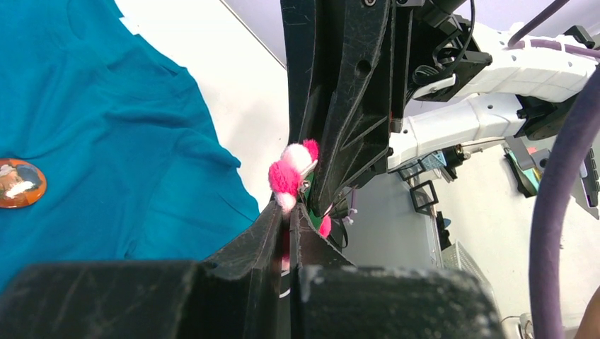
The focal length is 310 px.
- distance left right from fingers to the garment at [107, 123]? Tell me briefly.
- For the garment at [107, 123]: 7.6 inches left.
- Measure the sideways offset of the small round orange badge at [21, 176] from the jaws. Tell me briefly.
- Something like 8.7 inches left.
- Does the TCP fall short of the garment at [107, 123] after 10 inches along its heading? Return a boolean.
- false
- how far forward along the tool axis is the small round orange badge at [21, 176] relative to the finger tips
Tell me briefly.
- Looks like 2.7 inches.
